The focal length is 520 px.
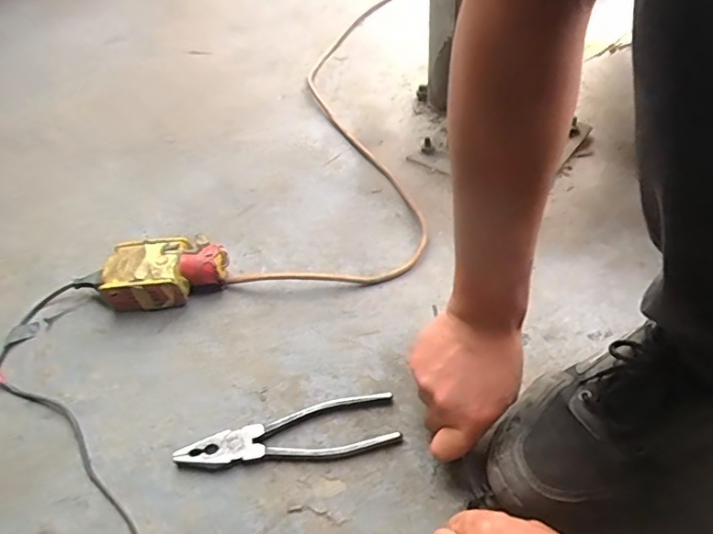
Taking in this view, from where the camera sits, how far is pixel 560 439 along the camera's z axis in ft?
1.25

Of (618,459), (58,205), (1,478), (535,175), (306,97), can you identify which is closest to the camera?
(535,175)

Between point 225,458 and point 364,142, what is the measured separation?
0.46 m

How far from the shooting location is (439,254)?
580mm

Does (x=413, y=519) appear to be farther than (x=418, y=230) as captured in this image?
No

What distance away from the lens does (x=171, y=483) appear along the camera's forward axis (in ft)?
1.45

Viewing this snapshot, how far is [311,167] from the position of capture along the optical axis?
70.0cm

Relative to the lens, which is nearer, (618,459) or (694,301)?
(694,301)

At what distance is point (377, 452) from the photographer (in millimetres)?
437

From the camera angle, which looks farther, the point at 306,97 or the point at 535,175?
the point at 306,97

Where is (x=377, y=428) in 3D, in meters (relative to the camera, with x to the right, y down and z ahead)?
(0.018, 0.141, 0.455)

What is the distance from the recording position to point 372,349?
506mm

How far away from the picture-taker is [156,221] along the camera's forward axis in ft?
2.17

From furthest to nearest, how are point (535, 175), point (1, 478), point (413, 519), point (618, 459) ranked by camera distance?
point (1, 478)
point (413, 519)
point (618, 459)
point (535, 175)

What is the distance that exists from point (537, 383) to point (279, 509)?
234mm

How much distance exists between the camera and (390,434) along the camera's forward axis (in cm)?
44.4

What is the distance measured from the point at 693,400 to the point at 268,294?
392 millimetres

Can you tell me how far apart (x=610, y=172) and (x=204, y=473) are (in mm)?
556

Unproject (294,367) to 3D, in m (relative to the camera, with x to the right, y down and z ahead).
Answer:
(-0.060, 0.097, 0.501)

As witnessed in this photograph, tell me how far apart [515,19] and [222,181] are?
487 millimetres

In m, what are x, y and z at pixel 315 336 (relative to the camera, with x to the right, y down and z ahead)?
(-0.041, 0.070, 0.523)

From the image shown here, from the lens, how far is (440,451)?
397 millimetres

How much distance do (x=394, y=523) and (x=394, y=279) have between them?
24.1 centimetres
